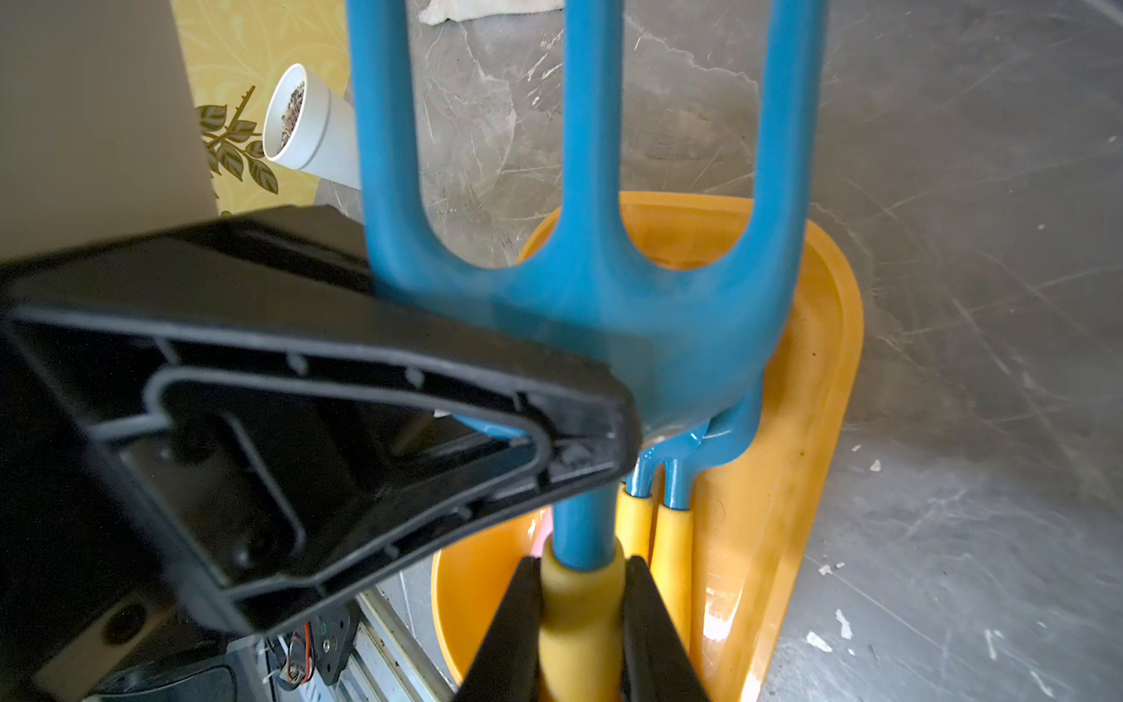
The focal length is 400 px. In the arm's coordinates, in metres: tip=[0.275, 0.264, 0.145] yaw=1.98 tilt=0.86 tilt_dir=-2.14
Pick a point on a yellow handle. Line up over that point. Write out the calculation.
Yellow handle: pixel (672, 566)
Where the gripper would land: (716, 507)
Gap right in the image ≈ -0.018 m
Gap up in the image ≈ -0.025 m
Image right, in the arm's axes = (cos(yaw), sin(yaw)) = (cos(1.98), sin(1.98)) = (-0.398, 0.917)
Image up, in the arm's axes = (-sin(yaw), cos(yaw)) = (-0.917, -0.398)
Move = gap right × image right + gap up × image up = -0.018 × (-0.398, 0.917) + (-0.025) × (-0.917, -0.398) = (0.030, -0.007) m
New position = tip + move = (0.275, 0.264) + (0.030, -0.007) = (0.305, 0.257) m
Length of the move = √(0.030² + (-0.007)²) = 0.031 m
Lined up already (within 0.02 m)? 0.031 ≥ 0.02, so no
